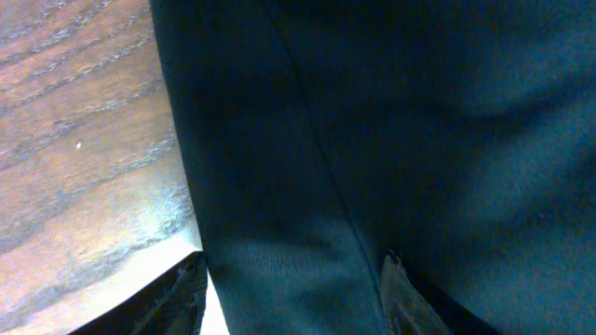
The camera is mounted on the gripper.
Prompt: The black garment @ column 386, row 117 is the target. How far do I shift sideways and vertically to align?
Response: Right 2.8 centimeters and up 4.6 centimeters

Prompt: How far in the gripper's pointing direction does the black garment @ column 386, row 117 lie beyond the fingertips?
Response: 1.9 centimeters

